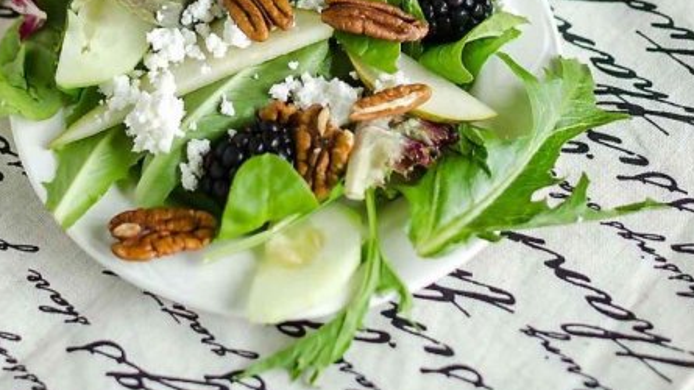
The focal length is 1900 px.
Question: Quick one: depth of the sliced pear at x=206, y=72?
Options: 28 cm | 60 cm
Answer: 60 cm

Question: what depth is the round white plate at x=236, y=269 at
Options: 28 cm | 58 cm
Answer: 58 cm

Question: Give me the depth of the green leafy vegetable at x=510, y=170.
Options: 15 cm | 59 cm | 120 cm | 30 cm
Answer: 59 cm

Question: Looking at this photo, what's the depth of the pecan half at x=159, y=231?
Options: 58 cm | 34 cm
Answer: 58 cm

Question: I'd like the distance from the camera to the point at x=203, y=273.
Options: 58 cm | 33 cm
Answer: 58 cm

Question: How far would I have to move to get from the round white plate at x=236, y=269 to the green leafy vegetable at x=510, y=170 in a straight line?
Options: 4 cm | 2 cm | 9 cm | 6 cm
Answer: 9 cm

